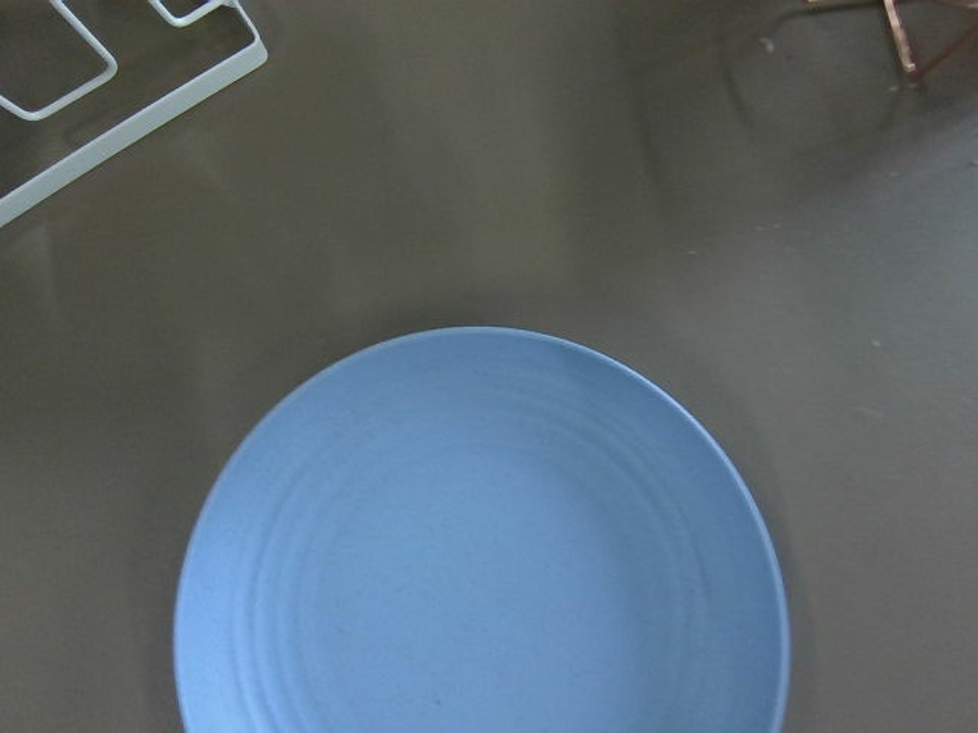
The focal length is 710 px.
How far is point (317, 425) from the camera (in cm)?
26.9
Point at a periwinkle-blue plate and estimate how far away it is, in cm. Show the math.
Position in the image: (477, 533)
Opposite edges: (194, 530), (764, 530)
Size in pixels = 764 - 194 = 570 px
Actual size ~ 21.0 cm
Depth = focal length * actual size / size in pixels = 710 * 21.0 / 570 = 26.2 cm
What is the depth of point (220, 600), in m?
0.260
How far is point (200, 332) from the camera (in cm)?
28.9
